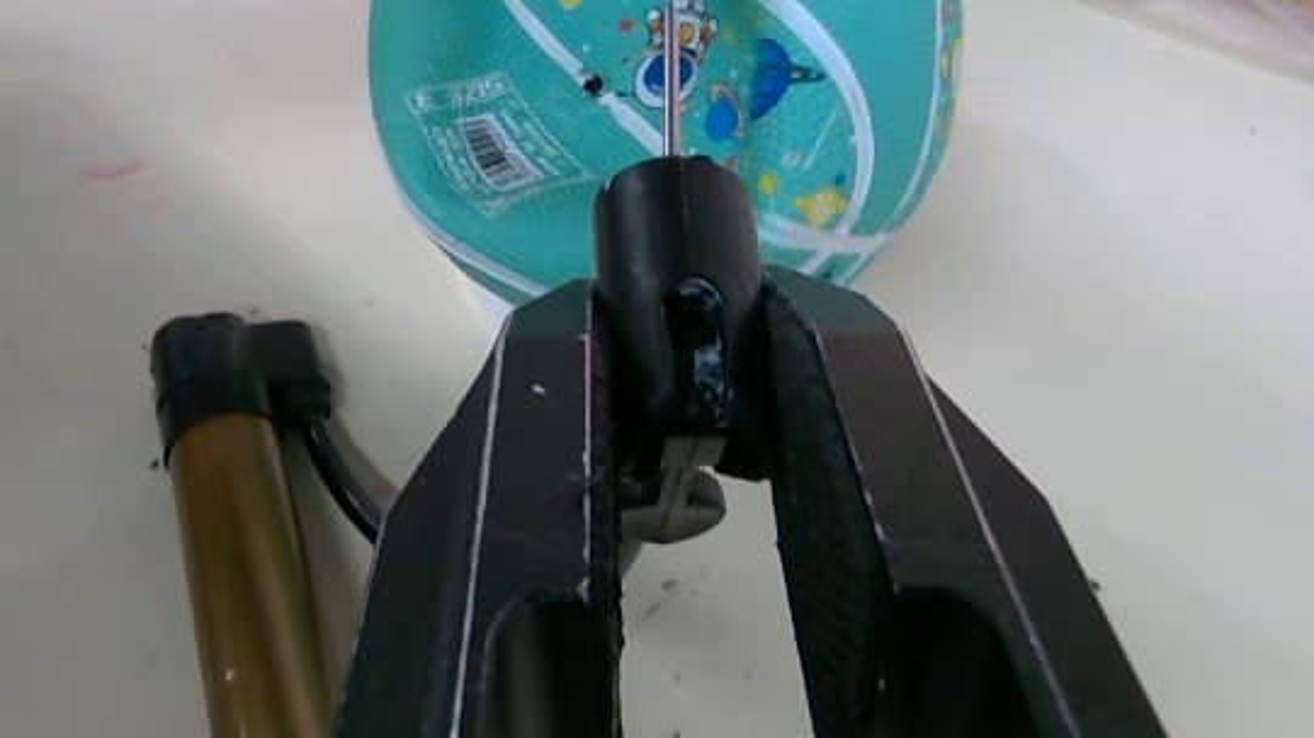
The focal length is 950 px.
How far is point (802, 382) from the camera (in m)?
0.080
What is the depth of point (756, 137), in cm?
24.1
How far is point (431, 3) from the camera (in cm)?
28.1
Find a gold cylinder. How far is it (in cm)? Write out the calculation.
Pixel: (268, 695)
Opposite edges: (198, 635), (311, 617)
Size in pixels = sqrt((311 - 198)^2 + (635 - 617)^2) = 114 px
Physical size ≈ 2.4 cm
Depth = focal length * physical size / size in pixels = 950 * 2.4 / 114 = 20.0 cm
